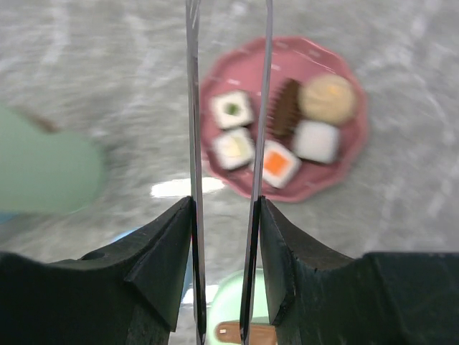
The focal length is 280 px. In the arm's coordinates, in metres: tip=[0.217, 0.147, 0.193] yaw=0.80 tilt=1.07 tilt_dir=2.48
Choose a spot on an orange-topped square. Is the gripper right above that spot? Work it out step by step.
Orange-topped square: at (276, 162)
Spot straight below the gripper: (261, 214)
Gap right in the picture ≈ 0.020 m
Gap up in the picture ≈ 0.054 m
Picture right, in the arm's axes = (cos(yaw), sin(yaw)) = (cos(0.80), sin(0.80)) = (0.697, 0.717)
Picture up, in the arm's axes = (-sin(yaw), cos(yaw)) = (-0.717, 0.697)
Move = gap right · picture right + gap up · picture up = 0.020 · (0.697, 0.717) + 0.054 · (-0.717, 0.697) = (-0.025, 0.052) m
New position = tip + move = (0.217, 0.147) + (-0.025, 0.052) = (0.192, 0.199) m
Distance to move = √((-0.025)² + 0.052²) = 0.058 m
Lined up (within 0.02 m)? 0.058 ≥ 0.02, so no
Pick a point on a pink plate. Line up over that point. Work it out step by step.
Pink plate: at (298, 59)
Spot straight below the gripper: (261, 214)
Gap right in the picture ≈ 0.047 m
Gap up in the picture ≈ 0.184 m
Picture right, in the arm's axes = (cos(yaw), sin(yaw)) = (cos(0.80), sin(0.80)) = (0.697, 0.717)
Picture up, in the arm's axes = (-sin(yaw), cos(yaw)) = (-0.717, 0.697)
Move = gap right · picture right + gap up · picture up = 0.047 · (0.697, 0.717) + 0.184 · (-0.717, 0.697) = (-0.099, 0.162) m
New position = tip + move = (0.217, 0.147) + (-0.099, 0.162) = (0.118, 0.309) m
Distance to move = √((-0.099)² + 0.162²) = 0.190 m
Lined up to begin with (within 0.02 m)? 0.190 ≥ 0.02, so no
